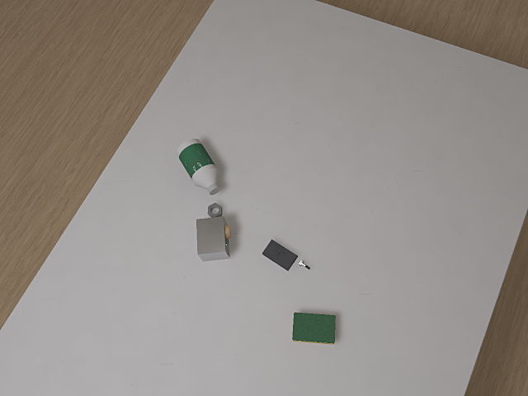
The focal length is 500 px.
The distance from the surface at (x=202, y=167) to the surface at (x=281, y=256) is 28.0 cm.
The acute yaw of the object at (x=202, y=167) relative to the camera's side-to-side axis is 59°.
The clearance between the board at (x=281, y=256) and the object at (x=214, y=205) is 13.6 cm.
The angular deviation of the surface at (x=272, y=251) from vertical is 90°.
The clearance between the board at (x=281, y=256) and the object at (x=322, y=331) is 9.8 cm.
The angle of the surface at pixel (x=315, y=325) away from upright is 90°.
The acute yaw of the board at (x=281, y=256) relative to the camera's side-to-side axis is 34°.
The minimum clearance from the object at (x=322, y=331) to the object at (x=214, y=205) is 29.0 cm.
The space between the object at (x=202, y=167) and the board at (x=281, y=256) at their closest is 17.3 cm.
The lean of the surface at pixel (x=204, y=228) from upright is 90°.
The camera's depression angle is 68°.
